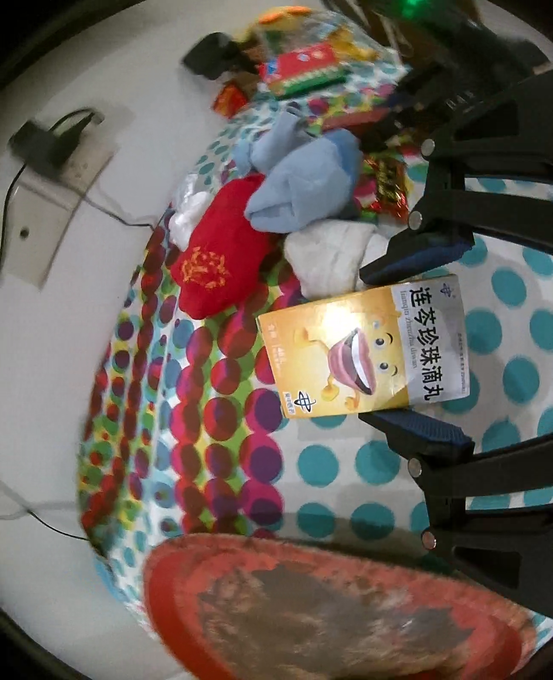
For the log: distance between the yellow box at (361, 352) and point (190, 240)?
5.2 inches

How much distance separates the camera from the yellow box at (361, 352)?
4.1 inches

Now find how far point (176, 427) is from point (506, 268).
10.0 inches

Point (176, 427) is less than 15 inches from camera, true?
yes

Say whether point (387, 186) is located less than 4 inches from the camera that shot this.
no

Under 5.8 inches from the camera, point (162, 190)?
no

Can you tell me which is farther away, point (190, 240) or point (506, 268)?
point (190, 240)

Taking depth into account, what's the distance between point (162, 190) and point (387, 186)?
10.8 inches

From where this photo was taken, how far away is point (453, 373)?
3.7 inches

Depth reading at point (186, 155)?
10.6 inches

